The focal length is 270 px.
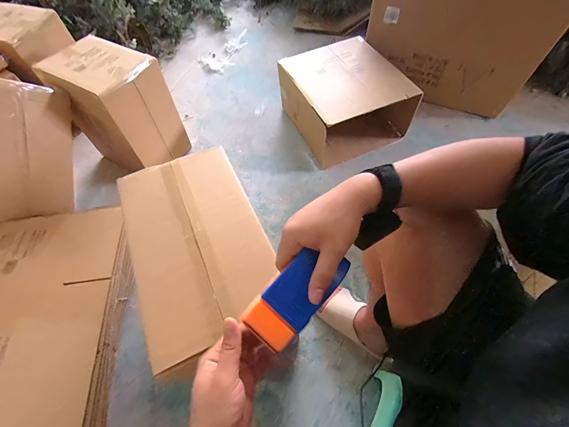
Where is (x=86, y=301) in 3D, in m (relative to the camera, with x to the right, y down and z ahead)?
(-0.471, 0.210, 0.639)

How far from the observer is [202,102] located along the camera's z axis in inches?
49.65

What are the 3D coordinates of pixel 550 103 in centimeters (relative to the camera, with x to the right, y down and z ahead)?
(104.3, -43.0, 105.4)

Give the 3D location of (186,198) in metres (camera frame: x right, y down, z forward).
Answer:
(-0.186, -0.028, 0.509)

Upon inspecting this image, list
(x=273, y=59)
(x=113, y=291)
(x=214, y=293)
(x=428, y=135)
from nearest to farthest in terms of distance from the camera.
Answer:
(x=214, y=293), (x=113, y=291), (x=428, y=135), (x=273, y=59)

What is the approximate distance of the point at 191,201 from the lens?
507 millimetres

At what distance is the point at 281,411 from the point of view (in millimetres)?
670

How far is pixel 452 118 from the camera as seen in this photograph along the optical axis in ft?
4.035

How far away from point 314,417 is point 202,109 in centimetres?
124.3

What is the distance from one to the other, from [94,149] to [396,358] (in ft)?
4.085

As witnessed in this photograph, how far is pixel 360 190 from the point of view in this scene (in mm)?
308

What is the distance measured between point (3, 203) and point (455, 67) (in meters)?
1.890

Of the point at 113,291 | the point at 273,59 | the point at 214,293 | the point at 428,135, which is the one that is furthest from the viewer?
the point at 273,59

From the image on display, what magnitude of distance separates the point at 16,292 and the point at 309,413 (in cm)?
76.4

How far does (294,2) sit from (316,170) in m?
1.188

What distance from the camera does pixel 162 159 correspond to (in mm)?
1018

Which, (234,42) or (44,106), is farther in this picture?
(234,42)

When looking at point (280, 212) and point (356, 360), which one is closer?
point (356, 360)

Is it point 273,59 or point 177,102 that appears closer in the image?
point 177,102

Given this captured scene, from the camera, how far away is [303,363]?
2.393ft

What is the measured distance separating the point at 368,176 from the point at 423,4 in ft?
3.911

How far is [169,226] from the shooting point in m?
0.478

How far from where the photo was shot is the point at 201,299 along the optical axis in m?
0.418
